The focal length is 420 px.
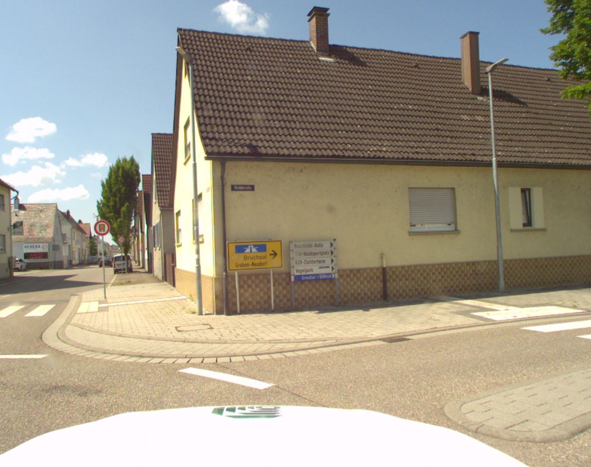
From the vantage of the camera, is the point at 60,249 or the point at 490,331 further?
the point at 60,249

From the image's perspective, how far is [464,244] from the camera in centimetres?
1316

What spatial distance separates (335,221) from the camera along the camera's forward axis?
451 inches

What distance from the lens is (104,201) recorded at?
112 ft

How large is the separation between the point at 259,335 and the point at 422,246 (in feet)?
21.5

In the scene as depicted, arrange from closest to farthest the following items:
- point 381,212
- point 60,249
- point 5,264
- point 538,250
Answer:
point 381,212, point 538,250, point 5,264, point 60,249

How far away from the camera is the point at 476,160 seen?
1311cm

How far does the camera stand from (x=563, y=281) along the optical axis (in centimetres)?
1455

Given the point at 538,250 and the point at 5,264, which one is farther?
the point at 5,264

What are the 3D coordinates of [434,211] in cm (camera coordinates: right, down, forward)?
(392, -62, 1290)

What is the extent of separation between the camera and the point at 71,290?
780 inches

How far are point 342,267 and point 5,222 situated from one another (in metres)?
35.6

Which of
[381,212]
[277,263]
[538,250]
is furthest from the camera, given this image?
[538,250]

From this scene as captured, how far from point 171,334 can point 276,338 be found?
2029 mm

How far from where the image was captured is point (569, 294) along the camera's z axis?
40.8ft

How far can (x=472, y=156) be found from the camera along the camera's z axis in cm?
1323

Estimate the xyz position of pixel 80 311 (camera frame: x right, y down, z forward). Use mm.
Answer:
(-6474, 2296, 11850)

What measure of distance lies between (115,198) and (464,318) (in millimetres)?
31439

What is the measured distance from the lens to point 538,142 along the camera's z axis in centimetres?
1515

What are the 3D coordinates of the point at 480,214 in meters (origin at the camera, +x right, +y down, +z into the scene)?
(5.39, -0.54, 13.44)

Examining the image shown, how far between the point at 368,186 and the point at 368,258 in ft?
6.43

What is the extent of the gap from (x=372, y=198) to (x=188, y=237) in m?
6.14
